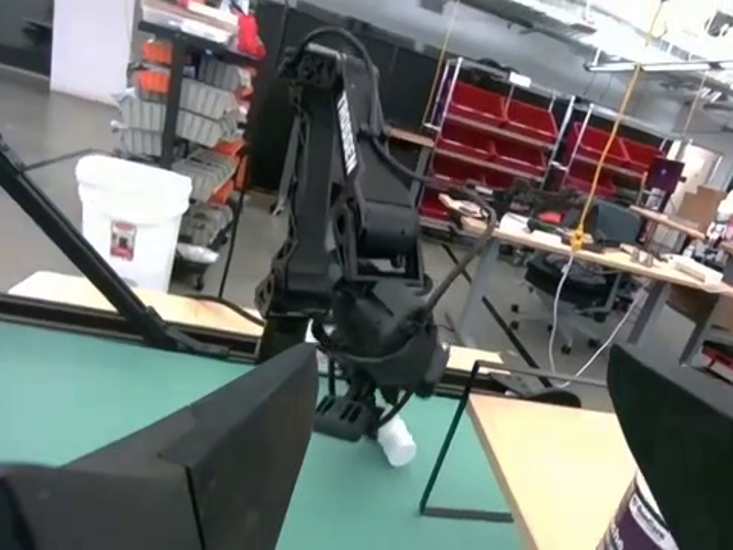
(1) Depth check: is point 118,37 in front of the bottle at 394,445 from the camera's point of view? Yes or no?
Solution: no
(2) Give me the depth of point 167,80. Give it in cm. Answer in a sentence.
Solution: The distance from the camera to point 167,80 is 238 centimetres.
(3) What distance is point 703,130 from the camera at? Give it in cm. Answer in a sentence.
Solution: From the lens, point 703,130 is about 446 centimetres away.
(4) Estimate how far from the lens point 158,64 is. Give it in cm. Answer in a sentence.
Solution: The estimated depth of point 158,64 from the camera is 237 centimetres.
